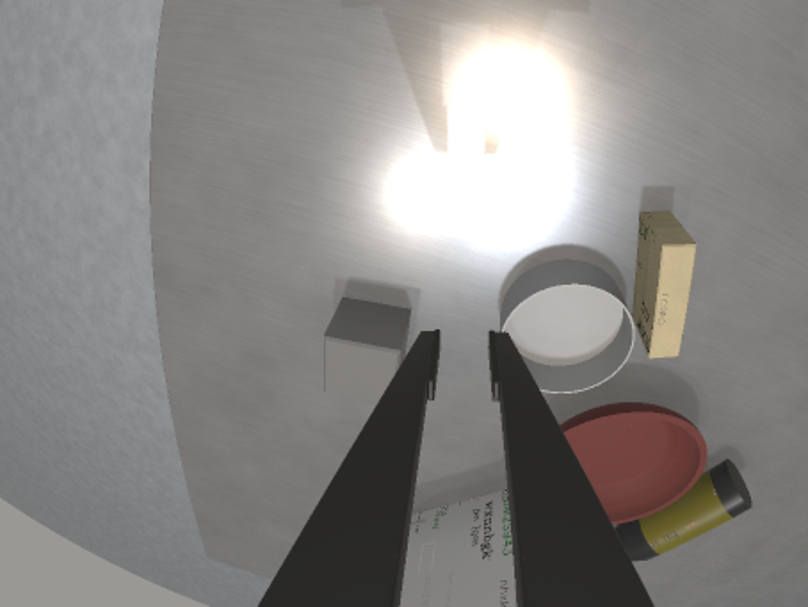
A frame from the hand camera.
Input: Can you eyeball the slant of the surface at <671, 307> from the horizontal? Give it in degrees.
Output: About 0°.
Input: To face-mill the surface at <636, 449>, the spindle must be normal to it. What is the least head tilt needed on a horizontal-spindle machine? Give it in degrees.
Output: About 90°.
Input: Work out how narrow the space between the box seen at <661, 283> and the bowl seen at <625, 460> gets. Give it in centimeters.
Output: About 4.4cm.
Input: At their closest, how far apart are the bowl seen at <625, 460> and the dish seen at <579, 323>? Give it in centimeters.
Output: About 1.9cm.
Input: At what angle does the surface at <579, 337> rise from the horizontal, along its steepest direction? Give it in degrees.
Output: About 0°.
